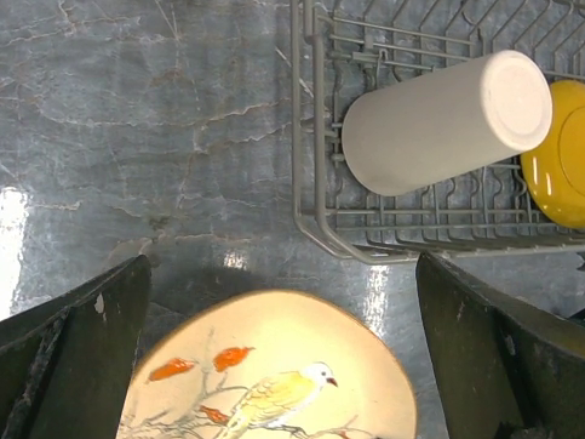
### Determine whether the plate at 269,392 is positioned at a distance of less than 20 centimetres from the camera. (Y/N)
N.

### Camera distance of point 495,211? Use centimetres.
The depth is 45.2 centimetres.

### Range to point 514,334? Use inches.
3.4 inches.

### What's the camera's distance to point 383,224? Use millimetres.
About 397 millimetres from the camera.

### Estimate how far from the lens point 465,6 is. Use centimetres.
I'd estimate 43.3 centimetres.

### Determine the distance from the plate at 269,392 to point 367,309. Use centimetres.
Approximately 11.3 centimetres.

